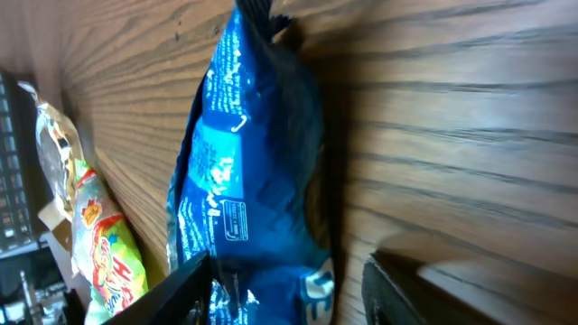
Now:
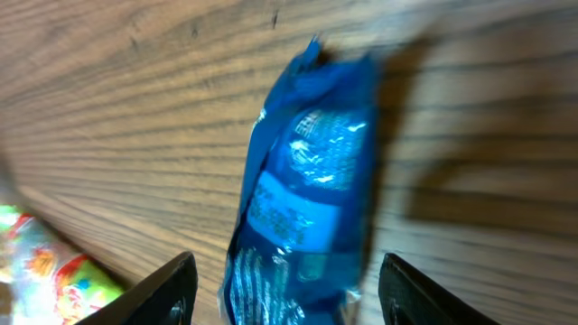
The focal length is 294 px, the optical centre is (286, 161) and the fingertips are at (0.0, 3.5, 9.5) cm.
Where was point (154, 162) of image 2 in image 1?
[176, 142]
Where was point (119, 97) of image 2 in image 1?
[160, 81]
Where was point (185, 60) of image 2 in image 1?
[206, 53]
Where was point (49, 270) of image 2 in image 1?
[93, 220]
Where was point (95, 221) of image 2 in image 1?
[133, 187]
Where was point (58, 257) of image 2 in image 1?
[102, 211]
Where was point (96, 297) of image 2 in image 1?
[118, 252]
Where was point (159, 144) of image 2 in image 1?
[181, 128]
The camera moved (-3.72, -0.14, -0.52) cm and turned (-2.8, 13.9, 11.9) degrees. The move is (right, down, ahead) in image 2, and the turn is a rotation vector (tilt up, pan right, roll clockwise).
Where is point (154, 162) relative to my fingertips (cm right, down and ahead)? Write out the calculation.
Same point in image 1: (176, 142)
Lens distortion: small
Corrected for the turn = (176, 142) rotated by (2.8, -13.9, -11.9) degrees = (81, 158)
Disparity in x = 81 - 154 = -73 px
Pixels from centre = 81 - 286 = -205 px
Depth = (focal length * move right - pixels from centre * move ahead) / disparity = (294 * (-3.72) - (-205) * (-0.52)) / (-73) = (-1093.68 - 106.6) / (-73) = -1200.28 / (-73) = 16.4 cm
Right of the camera = (x - centre x) * depth / focal length = (154 - 286) * 16.4 / 294 = -7.4 cm
Down from the camera = (y - centre y) * depth / focal length = (162 - 161) * 16.4 / 294 = 0.1 cm
Offset = (right, down, depth) - fingertips = (-7.4, 0.1, 16.4) - (0.0, 3.5, 9.5) = (-7.4, -3.4, 6.9) cm
Would closing now pinch that exact spot? no
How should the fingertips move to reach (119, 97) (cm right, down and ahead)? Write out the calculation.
Same point in image 1: (160, 81)
Lens distortion: small
Corrected for the turn = (160, 81) rotated by (2.8, -13.9, -11.9) degrees = (42, 92)
Disparity in x = 42 - 119 = -77 px
Pixels from centre = 42 - 286 = -244 px
Depth = (focal length * move right - pixels from centre * move ahead) / disparity = (294 * (-3.72) - (-244) * (-0.52)) / (-77) = (-1093.68 - 126.88) / (-77) = -1220.56 / (-77) = 15.9 cm
Right of the camera = (x - centre x) * depth / focal length = (119 - 286) * 15.9 / 294 = -9.0 cm
Down from the camera = (y - centre y) * depth / focal length = (97 - 161) * 15.9 / 294 = -3.5 cm
Offset = (right, down, depth) - fingertips = (-9.0, -3.5, 15.9) - (0.0, 3.5, 9.5) = (-9.0, -7.0, 6.4) cm
Would closing now pinch that exact spot? no
